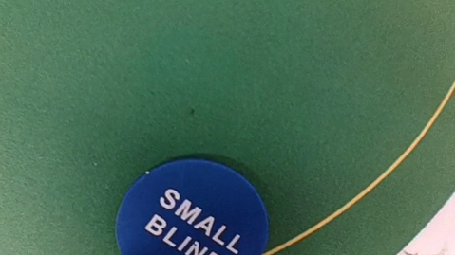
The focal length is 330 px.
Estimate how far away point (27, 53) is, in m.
0.09
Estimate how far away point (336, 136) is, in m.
0.11
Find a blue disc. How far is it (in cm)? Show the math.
Location: (193, 220)
Opposite edges: (116, 228), (267, 228)
Size in the image = 267 − 116 = 151 px
Real size ≈ 4.8 cm
Depth = focal length × real size ÷ size in the image = 330 × 4.8 ÷ 151 = 10.5 cm
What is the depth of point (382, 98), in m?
0.11
